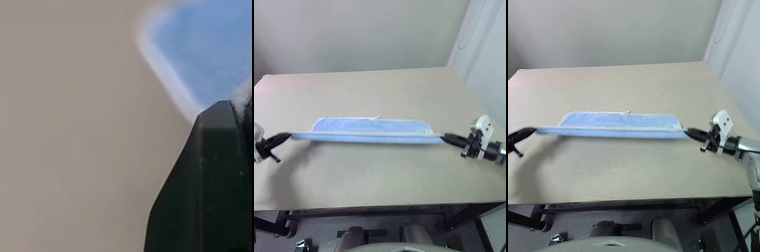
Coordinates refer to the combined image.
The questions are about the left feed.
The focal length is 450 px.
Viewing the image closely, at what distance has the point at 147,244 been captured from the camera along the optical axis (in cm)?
6.5

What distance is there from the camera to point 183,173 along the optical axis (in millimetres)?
72

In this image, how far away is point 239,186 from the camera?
0.07 metres

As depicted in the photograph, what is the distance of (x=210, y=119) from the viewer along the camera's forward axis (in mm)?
81

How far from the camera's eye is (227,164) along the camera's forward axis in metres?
0.07
